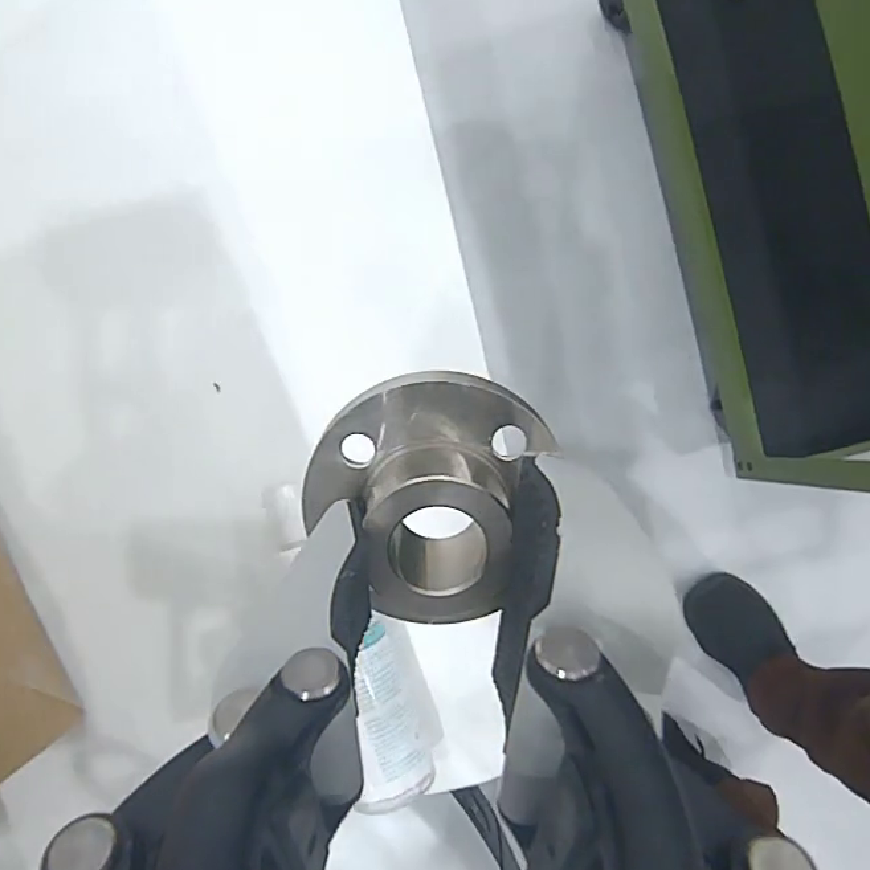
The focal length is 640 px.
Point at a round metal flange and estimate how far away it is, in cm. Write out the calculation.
Pixel: (437, 440)
Edges: (378, 610), (460, 373)
Size in the image = √((460 − 378)² + (610 − 373)²) = 251 px
Actual size ≈ 5.1 cm
Depth = focal length × actual size / size in the image = 640 × 5.1 / 251 = 13.0 cm
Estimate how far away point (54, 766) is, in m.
0.30
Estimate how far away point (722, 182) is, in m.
0.71
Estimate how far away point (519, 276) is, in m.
0.85
